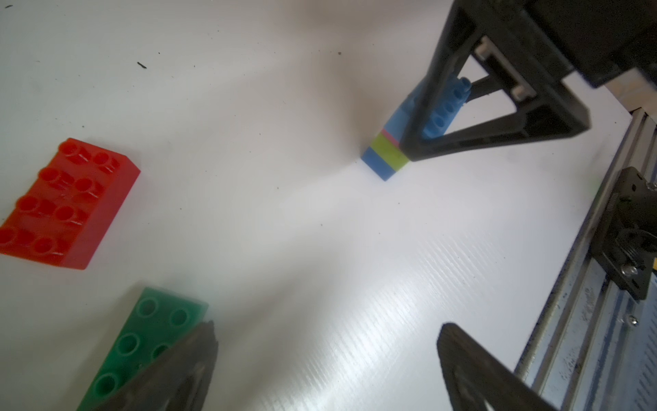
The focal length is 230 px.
### If you index the photo as a matrix with rows counted from the top, does the loose green brick located at column 142, row 341 sit in an earlier row than the red brick located at column 67, row 202?
no

### If the gripper closed right now aiming at the loose green brick located at column 142, row 341, on which side of the loose green brick located at column 142, row 341, from the camera's view, would the gripper close, right or left?
right

### Suppose a robot must pull the loose green brick located at column 142, row 341, not push it, so it lines up with the image centre. Which side of the loose green brick located at column 142, row 341 should the gripper hold, right or left?
right

### To measure how far the red brick located at column 67, row 202 is from the gripper, holding the tape's zero end at the red brick located at column 67, row 202, which way would the tape run as seen from the camera, right or left?
right

### With y measured upward from the image's bottom edge, is the y of the loose green brick located at column 142, row 341 less than the y of the red brick located at column 67, row 202?
yes

### If we cropped this photo down to only its left half, would the red brick located at column 67, row 202 still be in it?
yes

